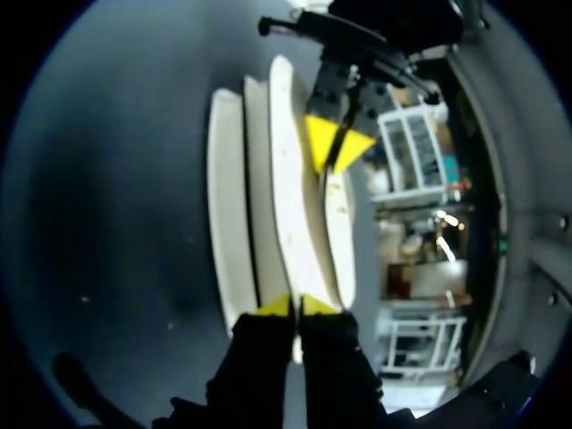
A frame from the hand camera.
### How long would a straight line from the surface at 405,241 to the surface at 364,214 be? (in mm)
about 3856 mm

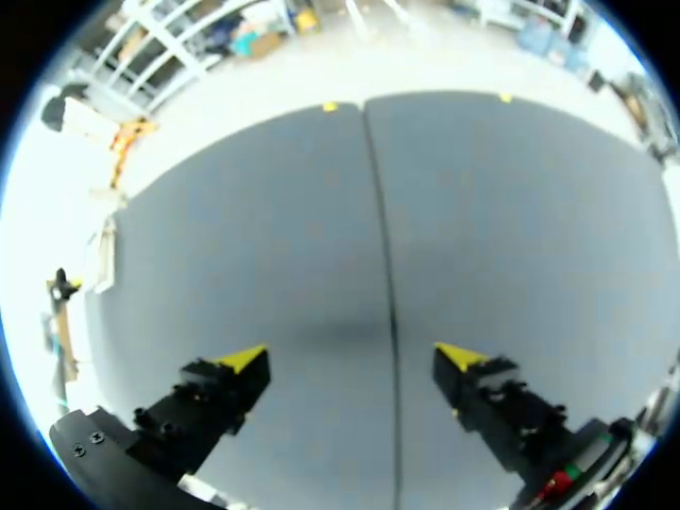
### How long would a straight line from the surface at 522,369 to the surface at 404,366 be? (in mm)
about 140 mm

